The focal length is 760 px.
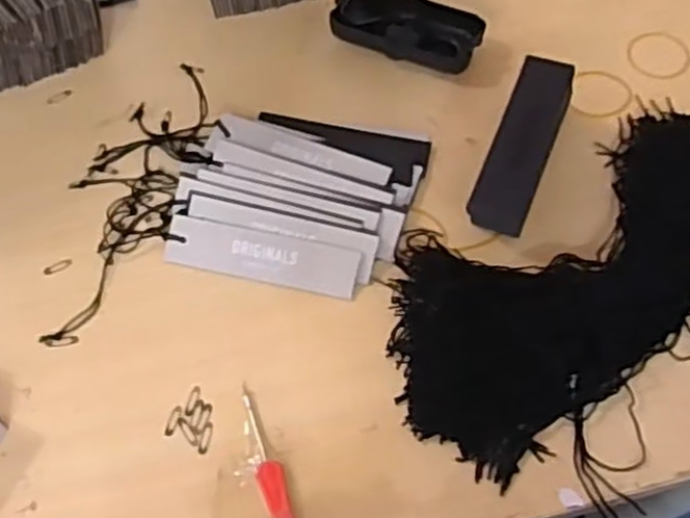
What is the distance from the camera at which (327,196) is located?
502mm

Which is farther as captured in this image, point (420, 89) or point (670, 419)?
point (420, 89)

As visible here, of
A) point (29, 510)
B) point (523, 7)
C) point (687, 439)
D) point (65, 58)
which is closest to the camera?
point (29, 510)

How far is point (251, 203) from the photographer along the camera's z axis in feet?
1.636

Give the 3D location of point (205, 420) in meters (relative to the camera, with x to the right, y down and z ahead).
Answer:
(-0.082, 0.095, 0.437)

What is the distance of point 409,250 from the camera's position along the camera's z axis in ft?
1.634

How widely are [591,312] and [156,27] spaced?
38.9 cm

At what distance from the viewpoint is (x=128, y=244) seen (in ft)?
1.626

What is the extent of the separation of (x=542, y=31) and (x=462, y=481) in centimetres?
36.3

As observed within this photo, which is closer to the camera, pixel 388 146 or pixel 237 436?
pixel 237 436

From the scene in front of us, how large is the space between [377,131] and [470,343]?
177 millimetres

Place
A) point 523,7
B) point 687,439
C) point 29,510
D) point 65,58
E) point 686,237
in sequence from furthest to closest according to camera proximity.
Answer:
1. point 523,7
2. point 65,58
3. point 686,237
4. point 687,439
5. point 29,510

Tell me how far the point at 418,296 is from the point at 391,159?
0.105 meters

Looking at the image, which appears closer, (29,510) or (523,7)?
(29,510)

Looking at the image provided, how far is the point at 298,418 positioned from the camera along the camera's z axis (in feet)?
1.451

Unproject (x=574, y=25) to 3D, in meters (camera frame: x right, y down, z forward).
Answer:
(0.176, -0.180, 0.617)

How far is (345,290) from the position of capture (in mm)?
483

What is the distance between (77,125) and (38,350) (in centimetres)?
18.2

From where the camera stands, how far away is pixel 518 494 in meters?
0.426

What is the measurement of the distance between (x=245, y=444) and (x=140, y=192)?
0.637ft

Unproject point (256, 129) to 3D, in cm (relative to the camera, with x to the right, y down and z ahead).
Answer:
(-6.2, -9.0, 52.8)

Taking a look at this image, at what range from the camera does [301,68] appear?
58.3 centimetres

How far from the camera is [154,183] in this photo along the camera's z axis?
52.0 cm
